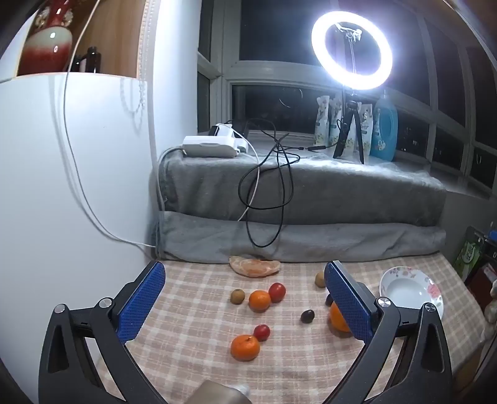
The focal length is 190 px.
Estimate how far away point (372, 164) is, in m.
0.47
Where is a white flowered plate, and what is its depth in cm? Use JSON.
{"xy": [397, 289], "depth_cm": 27.9}
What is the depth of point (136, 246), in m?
0.35
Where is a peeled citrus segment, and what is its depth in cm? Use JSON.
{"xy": [252, 268], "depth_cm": 35.8}
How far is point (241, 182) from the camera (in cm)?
39.5
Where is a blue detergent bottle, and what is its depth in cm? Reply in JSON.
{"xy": [384, 139], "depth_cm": 59.3}
